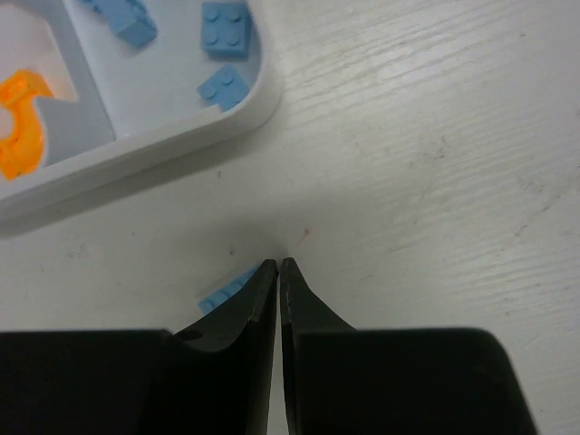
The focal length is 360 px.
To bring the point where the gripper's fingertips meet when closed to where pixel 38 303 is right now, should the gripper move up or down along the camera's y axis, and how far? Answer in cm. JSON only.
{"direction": "down", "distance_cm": 1.9}

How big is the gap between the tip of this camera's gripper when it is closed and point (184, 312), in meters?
0.049

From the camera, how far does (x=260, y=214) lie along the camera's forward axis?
0.149 m

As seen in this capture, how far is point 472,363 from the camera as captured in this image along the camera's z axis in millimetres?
31

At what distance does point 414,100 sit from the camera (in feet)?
0.450

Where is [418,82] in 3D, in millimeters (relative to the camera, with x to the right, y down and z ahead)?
(48, -53, 136)

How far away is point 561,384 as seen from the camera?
0.152 meters

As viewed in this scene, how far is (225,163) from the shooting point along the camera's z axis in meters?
0.147

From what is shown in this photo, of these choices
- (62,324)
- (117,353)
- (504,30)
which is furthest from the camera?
(62,324)

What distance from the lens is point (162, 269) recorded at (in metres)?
0.157

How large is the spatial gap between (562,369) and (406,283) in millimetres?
77

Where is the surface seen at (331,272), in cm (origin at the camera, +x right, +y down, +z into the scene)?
(1.7, 2.2, 15.1)

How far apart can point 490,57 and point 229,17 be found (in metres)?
0.097

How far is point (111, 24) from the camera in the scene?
4.94 inches

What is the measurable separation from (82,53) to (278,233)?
10.6cm

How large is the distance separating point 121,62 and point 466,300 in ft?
0.559

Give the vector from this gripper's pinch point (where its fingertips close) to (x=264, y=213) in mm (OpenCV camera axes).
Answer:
(-6, -22, 0)

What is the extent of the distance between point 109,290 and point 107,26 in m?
0.110

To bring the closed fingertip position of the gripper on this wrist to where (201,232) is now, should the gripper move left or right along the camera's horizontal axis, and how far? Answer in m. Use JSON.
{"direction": "left", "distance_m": 0.033}

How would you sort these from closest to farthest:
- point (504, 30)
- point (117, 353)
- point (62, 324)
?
point (117, 353) < point (504, 30) < point (62, 324)

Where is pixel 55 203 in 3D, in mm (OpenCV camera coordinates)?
(-104, -7, 156)

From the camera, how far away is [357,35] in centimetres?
13.5

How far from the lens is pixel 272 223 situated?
0.490ft

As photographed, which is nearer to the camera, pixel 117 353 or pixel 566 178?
pixel 117 353

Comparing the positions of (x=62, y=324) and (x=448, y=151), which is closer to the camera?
(x=448, y=151)

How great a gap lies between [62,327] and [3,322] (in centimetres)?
2.9

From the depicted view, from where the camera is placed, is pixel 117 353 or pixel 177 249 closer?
pixel 117 353
